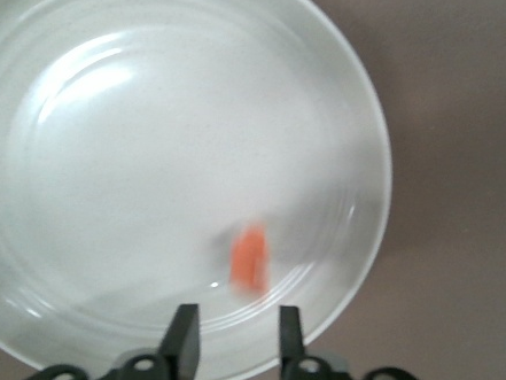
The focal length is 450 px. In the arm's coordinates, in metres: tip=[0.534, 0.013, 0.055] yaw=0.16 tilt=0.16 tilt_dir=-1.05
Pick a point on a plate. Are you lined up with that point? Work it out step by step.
Plate: at (131, 98)
Going straight down, the gripper lands at: (240, 269)
Error right in the image: about -0.044 m
Error up in the image: about 0.082 m
Image right, in the arm's axes = (cos(yaw), sin(yaw)) = (cos(0.16), sin(0.16)) = (0.987, 0.159)
Image up, in the arm's axes = (-sin(yaw), cos(yaw)) = (-0.159, 0.987)
Move = error right * image right + error up * image up = -0.044 * (0.987, 0.159) + 0.082 * (-0.159, 0.987) = (-0.056, 0.074) m
Goal = tip + move = (0.534, 0.013) + (-0.056, 0.074) = (0.478, 0.087) m
Length of the move = sqrt((-0.056)^2 + 0.074^2) = 0.093 m
Lined up (within 0.02 m)? 0.093 >= 0.02, so no
